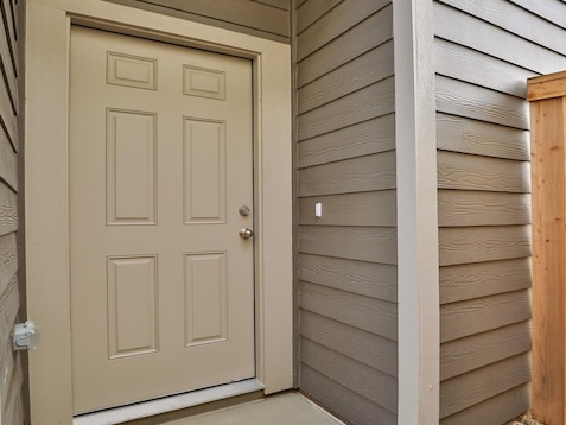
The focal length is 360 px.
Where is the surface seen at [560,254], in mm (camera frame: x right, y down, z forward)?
(1237, 191, 1755)

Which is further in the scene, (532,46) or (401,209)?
(532,46)

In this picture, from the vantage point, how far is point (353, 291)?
1.74m

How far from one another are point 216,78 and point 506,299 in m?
1.78

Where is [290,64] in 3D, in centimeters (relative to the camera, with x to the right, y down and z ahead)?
(3, -84, 206)

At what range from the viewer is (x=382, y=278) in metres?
1.59

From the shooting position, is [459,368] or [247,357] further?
[247,357]

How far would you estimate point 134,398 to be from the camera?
1663 mm

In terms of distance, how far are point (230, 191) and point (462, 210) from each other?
3.61 ft

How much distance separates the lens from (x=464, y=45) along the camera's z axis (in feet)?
5.34

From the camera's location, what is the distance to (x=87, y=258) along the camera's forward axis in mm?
1566

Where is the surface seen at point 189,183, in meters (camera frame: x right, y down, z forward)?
(-0.49, -0.15, 1.83)

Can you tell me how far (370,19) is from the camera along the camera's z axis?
5.40 ft

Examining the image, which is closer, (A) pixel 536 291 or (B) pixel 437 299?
(B) pixel 437 299

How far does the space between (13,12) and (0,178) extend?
0.75 metres

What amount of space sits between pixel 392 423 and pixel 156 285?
1.22m

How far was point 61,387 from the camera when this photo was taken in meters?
1.42

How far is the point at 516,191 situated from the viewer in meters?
1.81

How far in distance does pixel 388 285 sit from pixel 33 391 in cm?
153

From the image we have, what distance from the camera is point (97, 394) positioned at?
5.16ft

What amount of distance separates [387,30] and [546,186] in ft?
3.42
